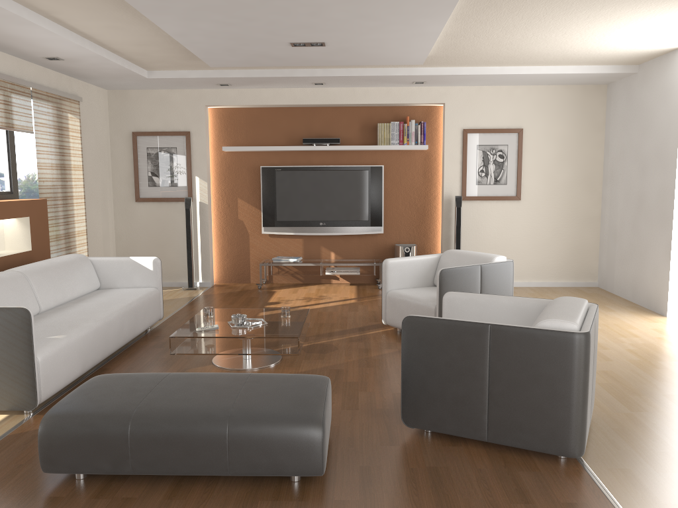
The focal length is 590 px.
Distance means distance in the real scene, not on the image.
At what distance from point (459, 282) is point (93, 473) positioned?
3080 millimetres

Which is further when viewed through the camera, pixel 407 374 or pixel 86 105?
pixel 86 105

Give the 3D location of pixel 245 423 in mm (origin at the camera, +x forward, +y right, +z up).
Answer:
(2574, -411, -745)

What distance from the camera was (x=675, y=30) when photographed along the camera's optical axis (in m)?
4.92

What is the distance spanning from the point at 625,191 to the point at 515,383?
475cm

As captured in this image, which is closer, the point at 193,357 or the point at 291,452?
the point at 291,452

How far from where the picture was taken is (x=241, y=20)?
4.22 m

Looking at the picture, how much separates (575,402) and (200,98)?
603 cm

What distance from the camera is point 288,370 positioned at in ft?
13.9

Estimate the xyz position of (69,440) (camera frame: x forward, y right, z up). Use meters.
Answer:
(2.59, -1.19, -0.82)

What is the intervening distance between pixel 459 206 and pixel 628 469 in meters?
4.72

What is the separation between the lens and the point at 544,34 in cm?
500

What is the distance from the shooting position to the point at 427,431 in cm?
319

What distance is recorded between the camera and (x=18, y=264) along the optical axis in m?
5.27

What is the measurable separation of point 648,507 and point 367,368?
84.4 inches

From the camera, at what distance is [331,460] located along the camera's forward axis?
287 cm

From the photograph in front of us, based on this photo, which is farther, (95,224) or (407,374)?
(95,224)

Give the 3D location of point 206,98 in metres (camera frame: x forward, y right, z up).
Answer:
(7.35, -1.66, 1.95)

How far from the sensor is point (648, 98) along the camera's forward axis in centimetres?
617

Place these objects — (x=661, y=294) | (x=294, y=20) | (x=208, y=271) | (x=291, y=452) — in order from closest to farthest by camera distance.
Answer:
1. (x=291, y=452)
2. (x=294, y=20)
3. (x=661, y=294)
4. (x=208, y=271)

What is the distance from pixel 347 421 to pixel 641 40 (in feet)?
14.3

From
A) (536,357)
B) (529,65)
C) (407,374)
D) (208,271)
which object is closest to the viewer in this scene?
(536,357)

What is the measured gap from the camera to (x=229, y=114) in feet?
25.0
